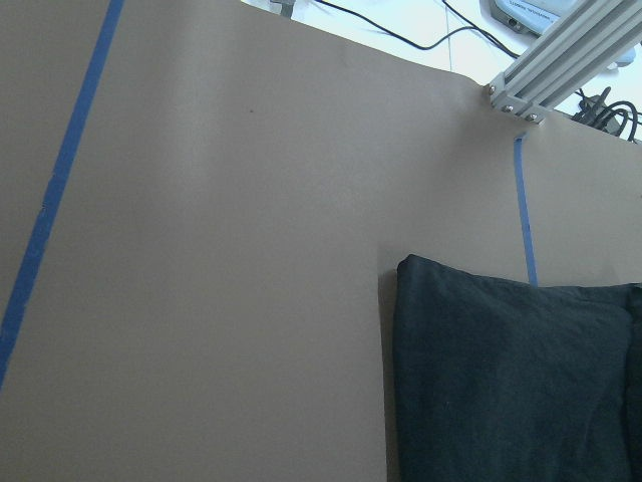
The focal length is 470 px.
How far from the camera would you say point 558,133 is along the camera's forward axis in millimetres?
527

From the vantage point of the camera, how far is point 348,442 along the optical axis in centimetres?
31.8

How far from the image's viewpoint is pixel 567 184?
0.501m

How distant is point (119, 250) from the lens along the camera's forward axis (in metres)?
0.309

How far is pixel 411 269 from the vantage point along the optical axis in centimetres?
37.9

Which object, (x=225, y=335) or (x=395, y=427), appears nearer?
(x=225, y=335)

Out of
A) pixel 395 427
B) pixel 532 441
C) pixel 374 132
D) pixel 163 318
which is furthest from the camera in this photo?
pixel 374 132

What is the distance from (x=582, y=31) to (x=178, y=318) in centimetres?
41.1

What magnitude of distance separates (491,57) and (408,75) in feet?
1.043

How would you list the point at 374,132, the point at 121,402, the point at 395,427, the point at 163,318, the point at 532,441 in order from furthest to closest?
the point at 374,132 → the point at 532,441 → the point at 395,427 → the point at 163,318 → the point at 121,402

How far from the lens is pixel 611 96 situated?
78.5 cm

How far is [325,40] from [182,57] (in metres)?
0.142

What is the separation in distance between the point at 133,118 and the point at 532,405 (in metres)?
0.386

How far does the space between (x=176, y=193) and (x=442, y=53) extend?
50.2 centimetres

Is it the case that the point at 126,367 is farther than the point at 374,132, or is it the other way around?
the point at 374,132

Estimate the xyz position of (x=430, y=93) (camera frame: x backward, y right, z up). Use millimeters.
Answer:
(-474, 111, 152)

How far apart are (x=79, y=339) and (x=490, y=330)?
12.12 inches

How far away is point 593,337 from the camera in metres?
0.432

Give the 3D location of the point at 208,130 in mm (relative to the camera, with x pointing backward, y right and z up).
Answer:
(-366, -89, 89)

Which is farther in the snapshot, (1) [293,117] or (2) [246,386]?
(1) [293,117]

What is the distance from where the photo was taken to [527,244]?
44.7 cm

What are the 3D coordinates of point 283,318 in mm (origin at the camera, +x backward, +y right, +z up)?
(-333, -27, -53)

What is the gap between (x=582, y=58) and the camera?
16.92 inches
